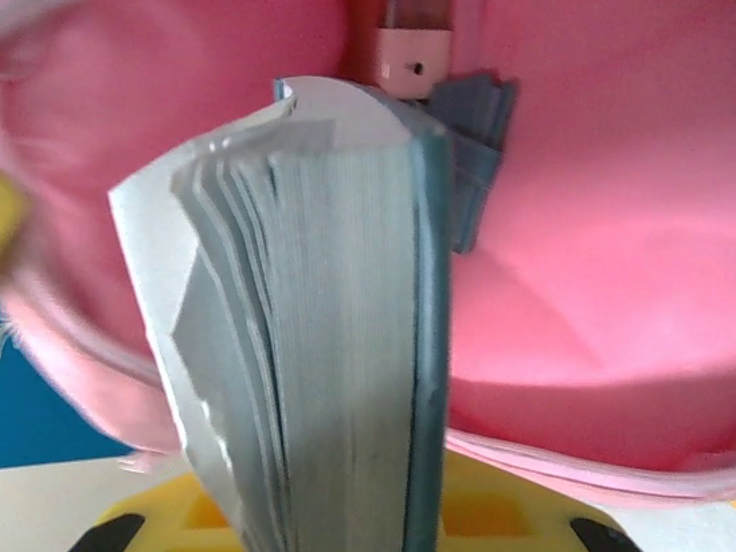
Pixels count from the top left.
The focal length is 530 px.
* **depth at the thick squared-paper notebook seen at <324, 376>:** 2 in
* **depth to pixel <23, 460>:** 26 in
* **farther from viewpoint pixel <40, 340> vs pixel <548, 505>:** pixel <40, 340>
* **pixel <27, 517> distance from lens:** 25 in
